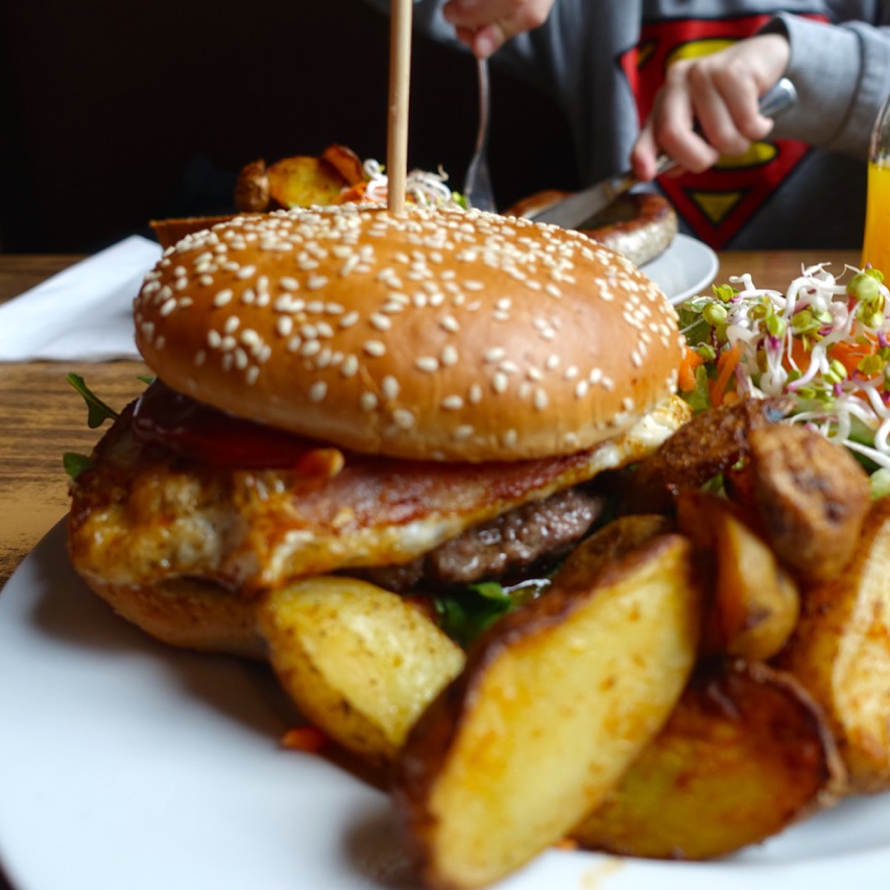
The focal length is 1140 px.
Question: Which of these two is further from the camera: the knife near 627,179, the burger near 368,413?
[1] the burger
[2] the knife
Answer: 2

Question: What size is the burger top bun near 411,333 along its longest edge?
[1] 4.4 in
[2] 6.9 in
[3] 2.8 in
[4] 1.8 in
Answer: 1

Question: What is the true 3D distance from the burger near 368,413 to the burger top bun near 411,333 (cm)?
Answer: 1.8 cm

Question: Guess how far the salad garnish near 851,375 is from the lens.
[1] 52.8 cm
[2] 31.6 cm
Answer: 2

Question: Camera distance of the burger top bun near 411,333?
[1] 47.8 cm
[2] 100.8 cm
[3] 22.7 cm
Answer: 3

